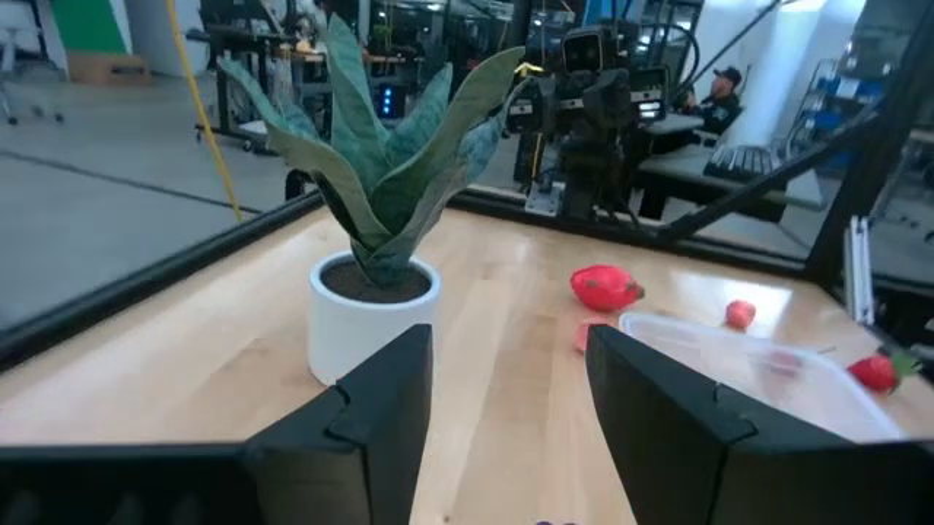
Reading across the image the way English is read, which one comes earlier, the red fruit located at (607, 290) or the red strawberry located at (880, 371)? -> The red fruit
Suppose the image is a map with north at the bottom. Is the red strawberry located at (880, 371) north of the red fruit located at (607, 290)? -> Yes
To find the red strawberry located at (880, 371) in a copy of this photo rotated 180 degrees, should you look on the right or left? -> Left
